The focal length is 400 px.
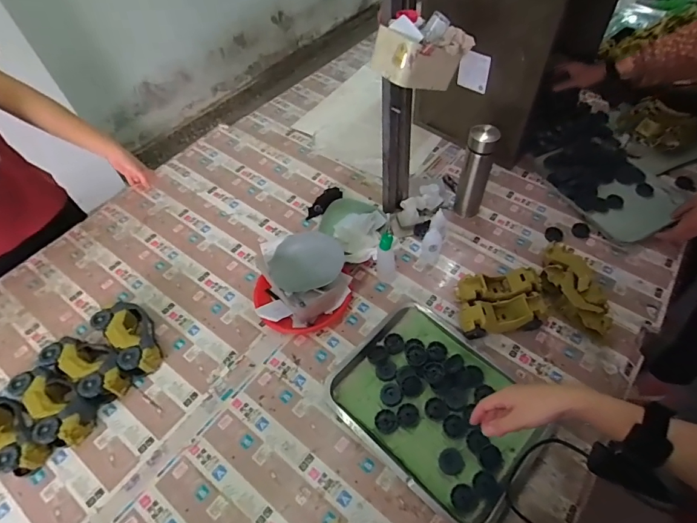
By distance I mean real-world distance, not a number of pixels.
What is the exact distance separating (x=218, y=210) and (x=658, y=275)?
108.1cm

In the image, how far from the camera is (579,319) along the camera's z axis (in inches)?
29.50

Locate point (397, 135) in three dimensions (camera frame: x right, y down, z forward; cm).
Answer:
(10.3, -26.2, 83.0)

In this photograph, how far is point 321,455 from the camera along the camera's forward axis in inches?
27.66

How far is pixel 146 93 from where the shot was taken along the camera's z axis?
2321 millimetres

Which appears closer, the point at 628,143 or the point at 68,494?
the point at 68,494

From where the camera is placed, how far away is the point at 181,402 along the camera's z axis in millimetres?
786

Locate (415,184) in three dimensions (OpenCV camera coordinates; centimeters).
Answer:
(18.9, -21.3, 109.9)

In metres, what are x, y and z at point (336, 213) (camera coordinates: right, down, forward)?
(-0.026, -0.113, 0.950)

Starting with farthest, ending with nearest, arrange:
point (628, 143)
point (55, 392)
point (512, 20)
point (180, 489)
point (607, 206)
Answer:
point (628, 143)
point (607, 206)
point (512, 20)
point (55, 392)
point (180, 489)

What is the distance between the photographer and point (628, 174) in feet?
3.41

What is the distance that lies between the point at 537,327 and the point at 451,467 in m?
0.31

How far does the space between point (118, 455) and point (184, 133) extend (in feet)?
7.27

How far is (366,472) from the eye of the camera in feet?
2.23

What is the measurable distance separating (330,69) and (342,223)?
842mm

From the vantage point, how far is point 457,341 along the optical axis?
30.63 inches

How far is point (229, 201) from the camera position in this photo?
1085mm

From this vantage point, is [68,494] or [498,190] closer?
[68,494]

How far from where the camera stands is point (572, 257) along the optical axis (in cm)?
82.7

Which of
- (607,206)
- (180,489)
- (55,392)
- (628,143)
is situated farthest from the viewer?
(628,143)

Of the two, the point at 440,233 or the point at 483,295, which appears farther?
the point at 440,233

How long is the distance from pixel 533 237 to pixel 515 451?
0.50m

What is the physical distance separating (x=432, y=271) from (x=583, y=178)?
0.51 metres
